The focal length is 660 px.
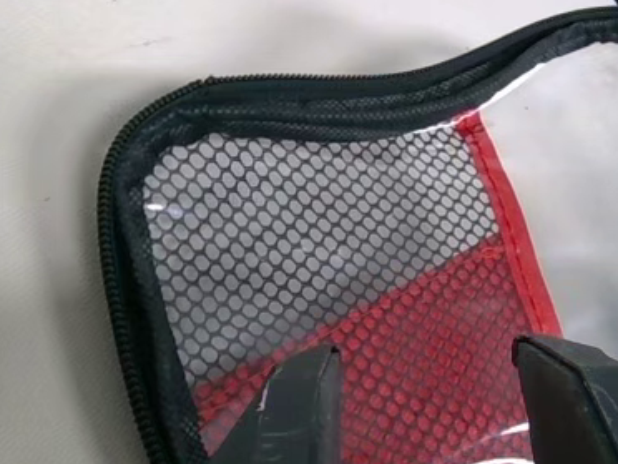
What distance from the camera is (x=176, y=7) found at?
21.2 cm

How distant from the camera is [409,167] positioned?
0.648ft

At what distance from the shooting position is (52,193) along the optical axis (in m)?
0.15

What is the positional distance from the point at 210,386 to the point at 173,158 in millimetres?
58

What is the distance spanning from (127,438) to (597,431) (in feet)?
0.33

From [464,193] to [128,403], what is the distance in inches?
4.52

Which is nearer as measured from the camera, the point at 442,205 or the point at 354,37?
the point at 442,205

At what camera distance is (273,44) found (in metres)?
0.23

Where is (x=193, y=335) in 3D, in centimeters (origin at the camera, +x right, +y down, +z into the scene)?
(-2.6, 2.4, 14.9)

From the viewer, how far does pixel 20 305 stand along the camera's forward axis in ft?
0.45

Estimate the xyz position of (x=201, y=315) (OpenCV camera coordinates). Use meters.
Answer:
(-0.024, 0.019, 0.153)

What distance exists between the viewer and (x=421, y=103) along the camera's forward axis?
7.91 inches

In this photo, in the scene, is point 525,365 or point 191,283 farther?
point 191,283

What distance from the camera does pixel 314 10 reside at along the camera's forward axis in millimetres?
260

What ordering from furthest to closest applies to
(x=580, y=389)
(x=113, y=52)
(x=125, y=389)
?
(x=113, y=52) > (x=125, y=389) > (x=580, y=389)

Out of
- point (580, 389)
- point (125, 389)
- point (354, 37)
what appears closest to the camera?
point (580, 389)

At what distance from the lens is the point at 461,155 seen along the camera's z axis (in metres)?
0.21

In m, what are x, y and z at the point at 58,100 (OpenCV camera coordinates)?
(-0.060, -0.032, 0.168)

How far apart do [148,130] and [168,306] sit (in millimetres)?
44

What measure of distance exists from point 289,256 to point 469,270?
0.174 ft

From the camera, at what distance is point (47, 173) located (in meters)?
0.16

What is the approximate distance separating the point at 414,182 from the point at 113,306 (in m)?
0.10
